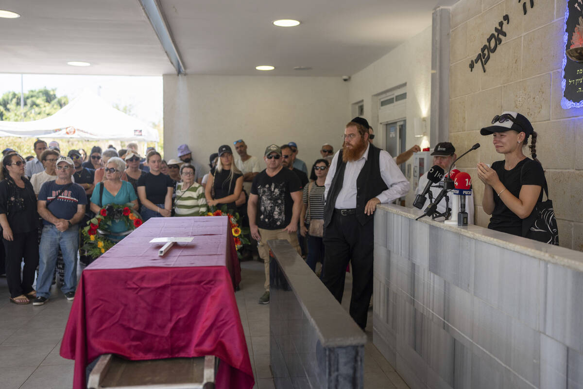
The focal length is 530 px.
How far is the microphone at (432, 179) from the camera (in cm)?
312.1
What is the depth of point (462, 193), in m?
2.758
